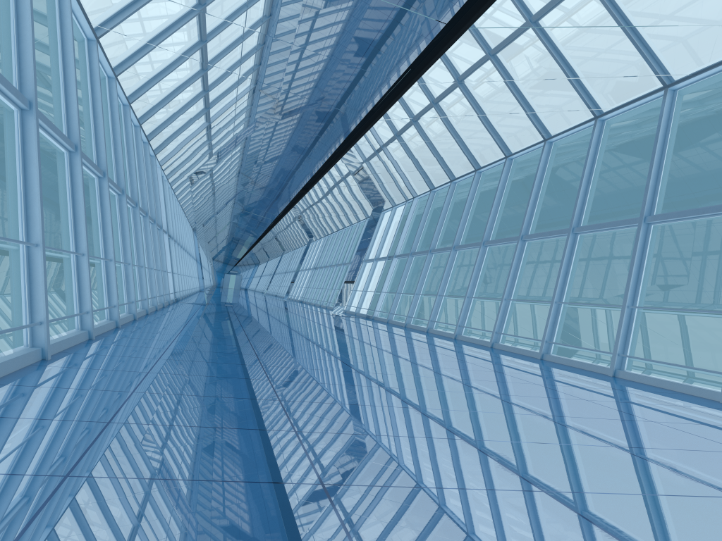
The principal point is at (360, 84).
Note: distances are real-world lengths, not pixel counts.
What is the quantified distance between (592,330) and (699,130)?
19.0 meters

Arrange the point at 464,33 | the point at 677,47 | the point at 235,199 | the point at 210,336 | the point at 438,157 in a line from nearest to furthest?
the point at 464,33 < the point at 677,47 < the point at 210,336 < the point at 438,157 < the point at 235,199

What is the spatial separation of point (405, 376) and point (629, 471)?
3.37 m

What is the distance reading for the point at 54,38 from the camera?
28.7 m

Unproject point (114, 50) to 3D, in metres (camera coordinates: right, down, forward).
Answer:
(-4.30, -0.60, 10.43)

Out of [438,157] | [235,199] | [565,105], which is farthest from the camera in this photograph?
[235,199]

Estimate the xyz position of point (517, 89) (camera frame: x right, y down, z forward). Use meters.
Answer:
(2.38, 0.07, 9.07)

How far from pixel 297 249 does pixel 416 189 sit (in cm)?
3990

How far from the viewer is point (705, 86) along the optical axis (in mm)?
46719

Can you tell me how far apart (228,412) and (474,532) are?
6.81 ft

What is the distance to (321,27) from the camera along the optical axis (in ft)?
24.0

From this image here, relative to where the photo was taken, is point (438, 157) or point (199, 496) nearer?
point (199, 496)

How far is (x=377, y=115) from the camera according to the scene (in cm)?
1026

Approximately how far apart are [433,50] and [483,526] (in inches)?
222

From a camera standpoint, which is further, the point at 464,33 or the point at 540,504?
the point at 464,33

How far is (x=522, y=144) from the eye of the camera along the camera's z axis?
45.4 feet

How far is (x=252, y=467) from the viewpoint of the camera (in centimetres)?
264

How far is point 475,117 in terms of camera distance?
10.6 meters

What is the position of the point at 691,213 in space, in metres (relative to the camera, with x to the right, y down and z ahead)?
(4.55, 1.77, 8.22)

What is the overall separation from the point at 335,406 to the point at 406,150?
8.93 metres

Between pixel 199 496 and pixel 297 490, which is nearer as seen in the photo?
pixel 199 496

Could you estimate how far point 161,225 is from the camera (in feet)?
61.6

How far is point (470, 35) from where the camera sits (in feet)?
21.7
